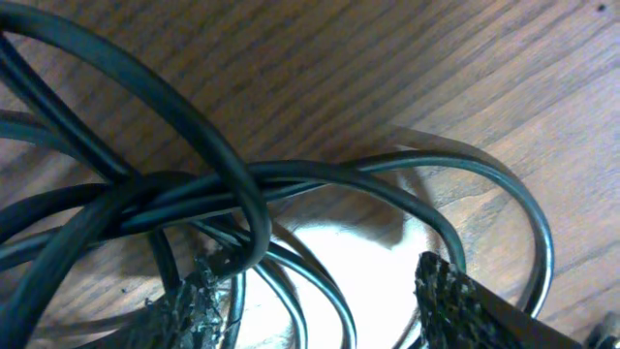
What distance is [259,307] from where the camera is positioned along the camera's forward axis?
10.9 cm

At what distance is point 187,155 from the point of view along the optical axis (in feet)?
0.285

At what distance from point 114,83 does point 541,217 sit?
0.458 ft

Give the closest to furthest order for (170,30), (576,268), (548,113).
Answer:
(170,30)
(548,113)
(576,268)

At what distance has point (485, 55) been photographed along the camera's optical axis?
87mm

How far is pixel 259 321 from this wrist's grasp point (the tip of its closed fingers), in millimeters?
29

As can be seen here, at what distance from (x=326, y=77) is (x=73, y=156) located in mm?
69

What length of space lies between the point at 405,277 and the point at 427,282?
0.020 metres

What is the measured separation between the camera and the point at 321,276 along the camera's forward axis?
0.345ft

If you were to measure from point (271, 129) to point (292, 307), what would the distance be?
0.205ft

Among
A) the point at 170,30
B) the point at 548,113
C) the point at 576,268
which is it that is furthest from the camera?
the point at 576,268

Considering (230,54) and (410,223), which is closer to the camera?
(230,54)

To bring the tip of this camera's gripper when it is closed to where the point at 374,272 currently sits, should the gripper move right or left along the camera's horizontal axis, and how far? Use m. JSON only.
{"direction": "right", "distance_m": 0.024}

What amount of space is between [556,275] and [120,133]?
0.527 ft

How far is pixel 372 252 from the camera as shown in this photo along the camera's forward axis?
0.106 meters

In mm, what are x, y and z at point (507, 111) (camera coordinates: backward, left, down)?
(-94, -60, -19)

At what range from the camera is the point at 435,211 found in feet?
0.330

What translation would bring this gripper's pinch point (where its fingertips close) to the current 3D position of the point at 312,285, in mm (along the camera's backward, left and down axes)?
(-13, -2, 4)

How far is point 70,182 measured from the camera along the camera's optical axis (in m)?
0.085

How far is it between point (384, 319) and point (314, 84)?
0.090 meters

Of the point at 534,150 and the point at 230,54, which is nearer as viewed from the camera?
the point at 230,54

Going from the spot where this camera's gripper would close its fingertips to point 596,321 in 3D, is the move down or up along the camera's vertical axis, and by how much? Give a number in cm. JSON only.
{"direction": "down", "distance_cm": 2.9}

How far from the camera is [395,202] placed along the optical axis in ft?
0.312

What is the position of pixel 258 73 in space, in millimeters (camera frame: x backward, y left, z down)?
(-82, 13, -26)

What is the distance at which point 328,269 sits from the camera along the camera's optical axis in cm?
10.7

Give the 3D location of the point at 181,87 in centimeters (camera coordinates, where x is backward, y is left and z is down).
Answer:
(-8.1, 3.2, -2.2)
